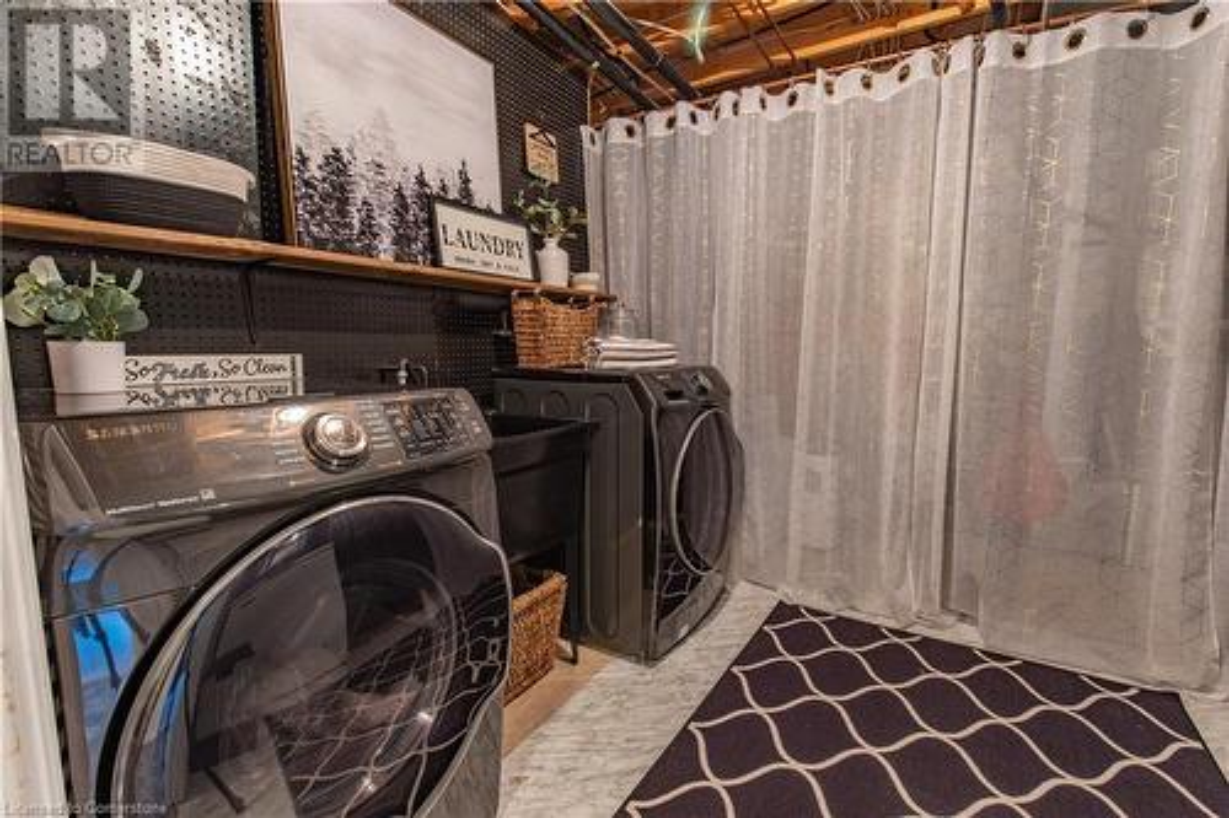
Which one's nearer, the washer door glass located at (706,490) or the washer control panel located at (249,453)?
A: the washer door glass
B: the washer control panel
B
If you measured the washer door glass located at (706,490) with a tape, what would you get along its longest side?
A: 0.53 m
B: 0.29 m
A
Which is at a greater distance from the camera, the white plant pot located at (87,367) or the front-load dryer located at (647,494)?
A: the front-load dryer
B: the white plant pot
A
Please work out how wide the white plant pot located at (87,367) is.
A: 0.20 m
B: 0.10 m
B
distance from the washer control panel located at (249,453) to the front-load dryer located at (647,494)?
A: 2.06 m
B: 1.14 m
B
What's the end-to-end length of the front-load dryer located at (647,494)?
A: 0.42 m
B: 0.83 m
B
The white plant pot located at (87,367) and the washer door glass located at (706,490): distance?
A: 1.60 m
B: 0.39 m
C: 0.79 m
A
How long would the washer control panel located at (249,453) be if I held it up to a ruler?
A: 0.63 m
B: 0.31 m
A
